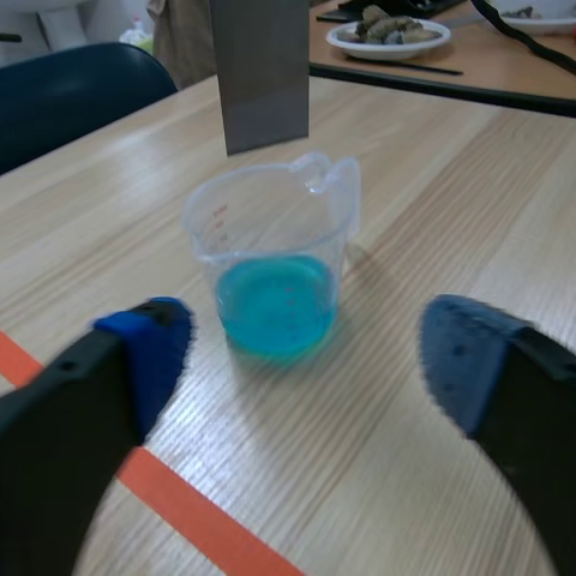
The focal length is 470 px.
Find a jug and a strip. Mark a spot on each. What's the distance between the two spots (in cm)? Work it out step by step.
Jug: at (271, 227), depth ≈ 31.8 cm
Strip: at (221, 539), depth ≈ 21.2 cm
Difference in the image plane ≈ 15.9 cm
Depth difference = 31.8 − 21.2 = 10.6 cm
Distance = √(difference in the image plane² + depth difference²) = √(15.9² + 10.6²) = 19.1 cm
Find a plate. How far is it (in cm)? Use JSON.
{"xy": [359, 51], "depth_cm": 65.8}
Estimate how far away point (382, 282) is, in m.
0.33
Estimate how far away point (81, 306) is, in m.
0.34
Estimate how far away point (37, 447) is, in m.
0.08
